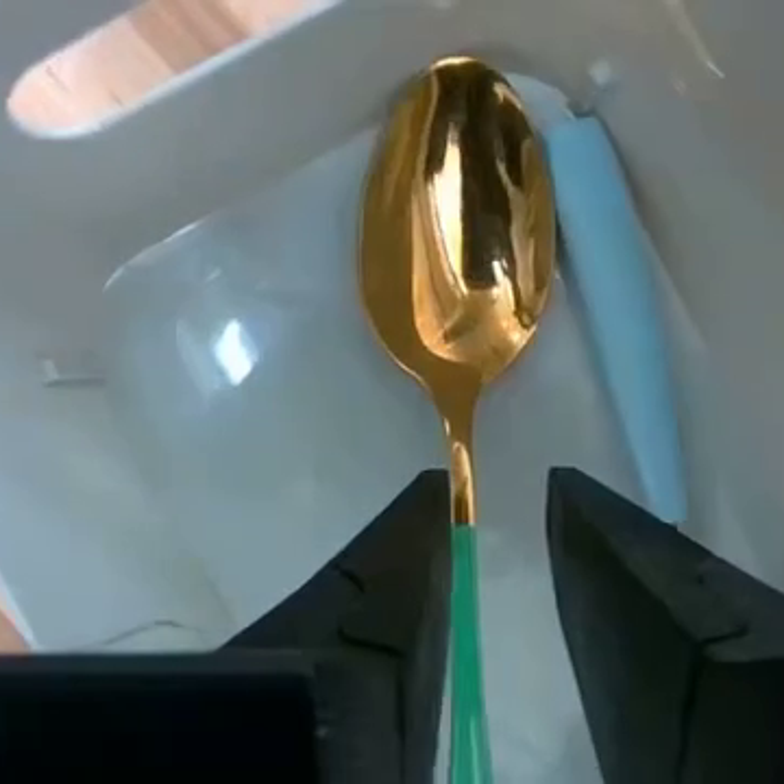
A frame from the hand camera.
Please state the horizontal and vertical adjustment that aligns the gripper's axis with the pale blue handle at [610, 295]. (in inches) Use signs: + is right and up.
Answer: (+1.0, +0.8)
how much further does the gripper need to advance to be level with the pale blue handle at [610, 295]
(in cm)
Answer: 5.6
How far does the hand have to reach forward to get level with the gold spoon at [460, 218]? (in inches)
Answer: 1.8
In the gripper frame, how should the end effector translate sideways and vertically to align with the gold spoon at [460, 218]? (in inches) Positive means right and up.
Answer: (-0.3, +1.5)
